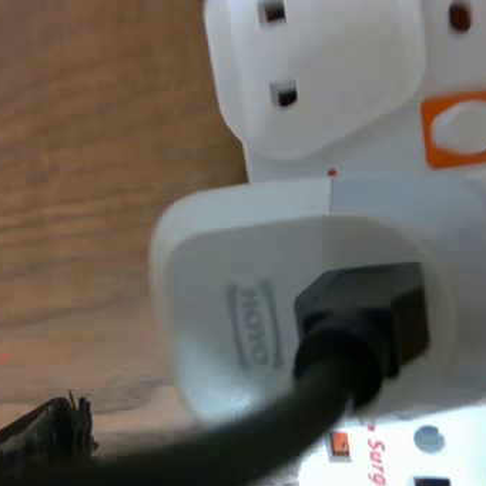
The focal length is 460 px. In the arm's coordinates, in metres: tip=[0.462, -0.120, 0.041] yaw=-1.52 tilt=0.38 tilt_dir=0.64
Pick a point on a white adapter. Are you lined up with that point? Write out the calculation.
White adapter: at (250, 240)
Where the gripper would land: (331, 348)
Gap right in the image ≈ -0.006 m
Gap up in the image ≈ 0.038 m
Image right, in the arm's axes = (cos(yaw), sin(yaw)) = (cos(-1.52), sin(-1.52)) = (0.051, -0.999)
Image up, in the arm's axes = (-sin(yaw), cos(yaw)) = (0.999, 0.051)
Move = gap right · image right + gap up · image up = -0.006 · (0.051, -0.999) + 0.038 · (0.999, 0.051) = (0.038, 0.008) m
Goal = tip + move = (0.462, -0.120) + (0.038, 0.008) = (0.500, -0.112) m
Length of the move = √(0.038² + 0.008²) = 0.039 m
Lined up (within 0.02 m)? 0.039 ≥ 0.02, so no
